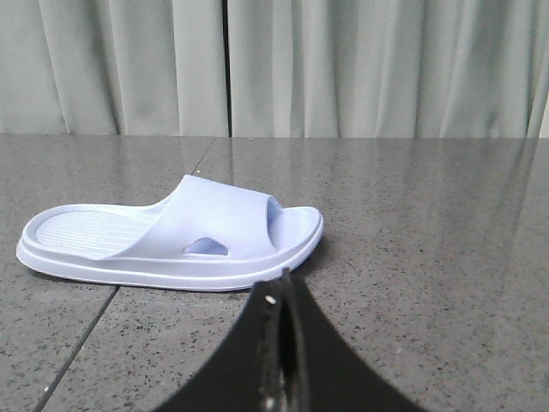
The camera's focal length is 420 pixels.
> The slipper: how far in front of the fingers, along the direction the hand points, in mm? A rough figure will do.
roughly 172 millimetres
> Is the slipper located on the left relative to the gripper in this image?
yes
